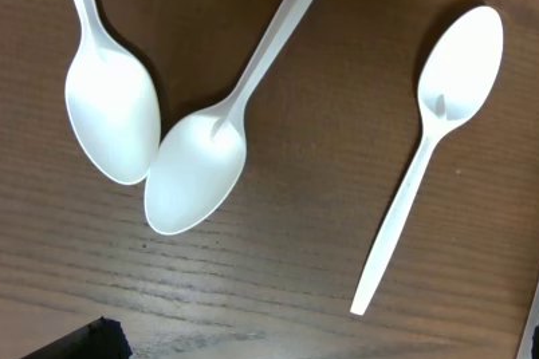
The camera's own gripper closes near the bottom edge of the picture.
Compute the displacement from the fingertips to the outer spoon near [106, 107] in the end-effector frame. Head 0.094 metres to the left, 0.021 metres up and 0.112 metres forward.
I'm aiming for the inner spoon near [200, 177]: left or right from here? It's left for the inner spoon near [200, 177].
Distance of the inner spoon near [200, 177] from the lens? Roughly 0.199 metres from the viewpoint.
